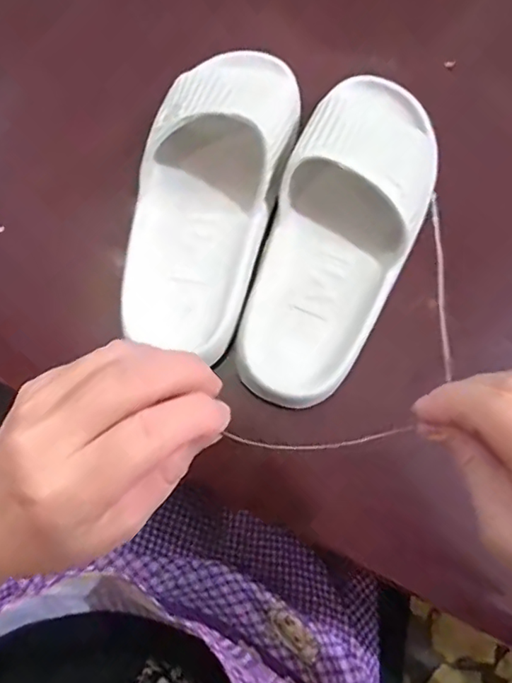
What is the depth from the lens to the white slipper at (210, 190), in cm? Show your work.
Opposite edges: (248, 52), (157, 347)
Physical size parallel to the image plane: about 22.3 cm
Size in pixels = sqrt((248 - 157)^2 + (347 - 52)^2) = 309 px
Focal length: about 550 px
Distance = focal length * physical size / size in pixels = 550 * 22.3 / 309 = 39.7 cm
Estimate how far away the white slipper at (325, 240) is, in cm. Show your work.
Opposite edges: (400, 85), (265, 399)
Physical size parallel to the image plane: about 25.0 cm
Size in pixels = sqrt((400 - 265)^2 + (399 - 85)^2) = 342 px
Distance = focal length * physical size / size in pixels = 550 * 25.0 / 342 = 40.2 cm
